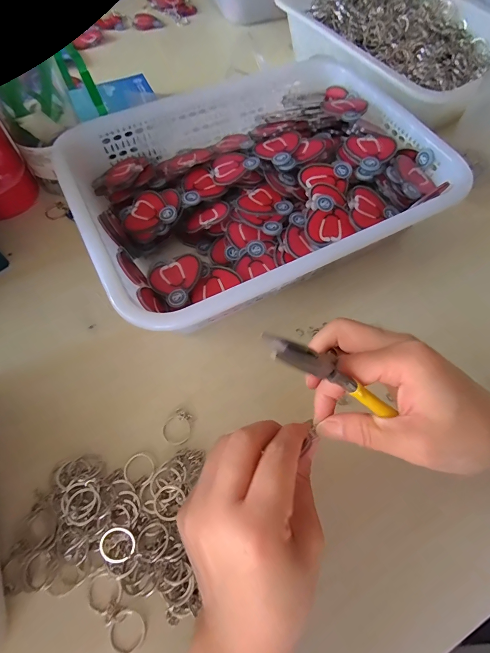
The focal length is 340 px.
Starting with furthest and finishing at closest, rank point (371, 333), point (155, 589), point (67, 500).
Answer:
point (67, 500), point (155, 589), point (371, 333)

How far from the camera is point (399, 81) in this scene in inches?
15.93

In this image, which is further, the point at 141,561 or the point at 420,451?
the point at 141,561

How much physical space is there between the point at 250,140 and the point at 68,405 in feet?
1.120

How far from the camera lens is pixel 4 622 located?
226mm

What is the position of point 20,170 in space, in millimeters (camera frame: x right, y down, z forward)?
(-254, -177, 387)

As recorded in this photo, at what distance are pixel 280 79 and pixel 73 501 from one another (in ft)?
1.676

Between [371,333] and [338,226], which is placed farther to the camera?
[338,226]

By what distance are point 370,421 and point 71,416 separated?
0.808 ft

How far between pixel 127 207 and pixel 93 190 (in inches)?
1.85

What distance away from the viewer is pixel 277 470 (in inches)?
6.55

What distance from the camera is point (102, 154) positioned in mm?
372

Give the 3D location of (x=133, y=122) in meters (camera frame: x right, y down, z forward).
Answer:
(-0.121, -0.222, 0.372)

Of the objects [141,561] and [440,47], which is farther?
[440,47]

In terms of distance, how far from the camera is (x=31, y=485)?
0.875 ft

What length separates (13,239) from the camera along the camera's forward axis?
16.12 inches

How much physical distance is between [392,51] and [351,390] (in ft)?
1.739

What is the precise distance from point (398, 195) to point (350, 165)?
0.058 meters

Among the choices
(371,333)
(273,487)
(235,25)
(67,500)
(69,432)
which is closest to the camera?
(273,487)

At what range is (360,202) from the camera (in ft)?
1.075

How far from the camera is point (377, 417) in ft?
0.625

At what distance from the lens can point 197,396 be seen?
307mm

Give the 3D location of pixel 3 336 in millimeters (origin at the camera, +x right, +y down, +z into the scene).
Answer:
(-247, 11, 351)
